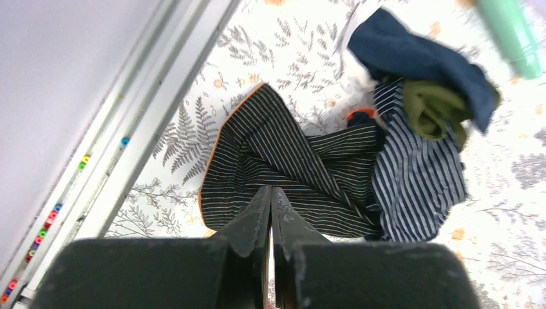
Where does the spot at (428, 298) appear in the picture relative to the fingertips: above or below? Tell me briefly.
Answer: In the picture, the spot at (428, 298) is below the fingertips.
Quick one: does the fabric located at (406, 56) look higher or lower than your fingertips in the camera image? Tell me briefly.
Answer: The fabric located at (406, 56) is higher in the camera image.
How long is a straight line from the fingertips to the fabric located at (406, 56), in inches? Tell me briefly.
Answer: 8.6in, roughly.
